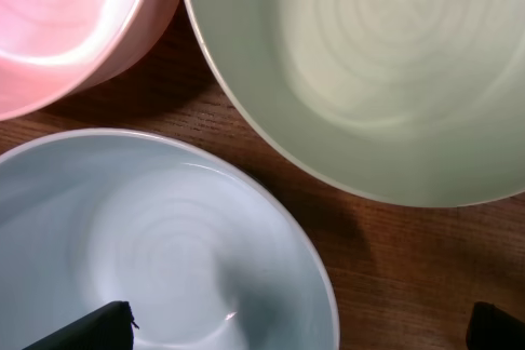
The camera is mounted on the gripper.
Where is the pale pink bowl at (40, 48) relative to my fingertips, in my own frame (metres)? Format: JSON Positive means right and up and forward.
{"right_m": -0.094, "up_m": 0.065, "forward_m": 0.066}

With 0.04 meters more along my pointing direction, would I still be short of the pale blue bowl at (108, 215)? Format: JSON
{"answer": true}

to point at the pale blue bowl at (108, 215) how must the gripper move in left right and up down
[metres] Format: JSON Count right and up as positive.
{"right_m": -0.077, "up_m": 0.003}

